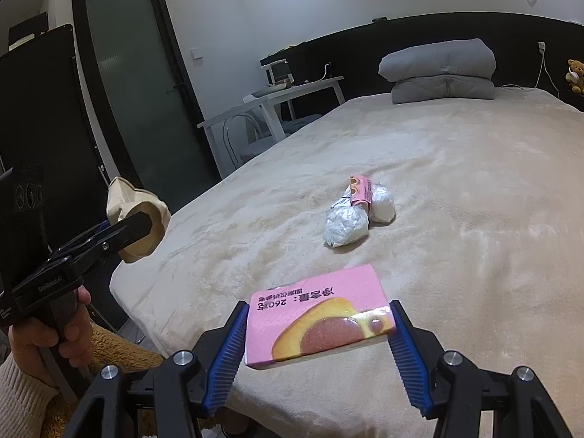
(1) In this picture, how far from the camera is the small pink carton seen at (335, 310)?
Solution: 10.2 cm.
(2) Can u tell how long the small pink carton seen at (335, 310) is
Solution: 5.8 cm.
